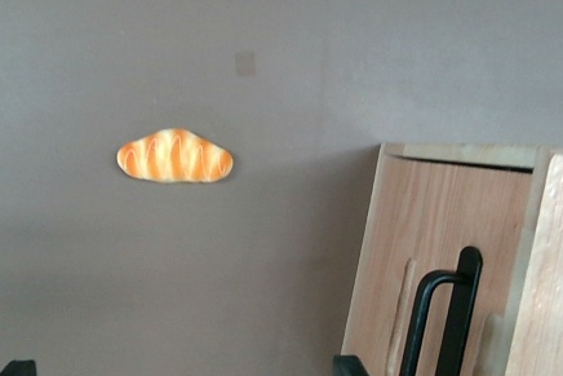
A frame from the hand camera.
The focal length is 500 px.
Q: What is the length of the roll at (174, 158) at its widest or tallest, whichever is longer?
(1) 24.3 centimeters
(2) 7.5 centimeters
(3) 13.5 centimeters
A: (3) 13.5 centimeters
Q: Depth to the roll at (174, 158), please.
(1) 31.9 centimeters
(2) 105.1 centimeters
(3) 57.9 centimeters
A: (3) 57.9 centimeters
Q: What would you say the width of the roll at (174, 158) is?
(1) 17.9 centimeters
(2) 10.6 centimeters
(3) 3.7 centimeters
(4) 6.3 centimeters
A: (4) 6.3 centimeters
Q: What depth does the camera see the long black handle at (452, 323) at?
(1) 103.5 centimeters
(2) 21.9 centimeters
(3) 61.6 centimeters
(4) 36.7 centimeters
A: (4) 36.7 centimeters
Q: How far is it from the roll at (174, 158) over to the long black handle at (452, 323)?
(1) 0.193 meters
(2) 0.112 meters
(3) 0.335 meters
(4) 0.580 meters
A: (3) 0.335 meters
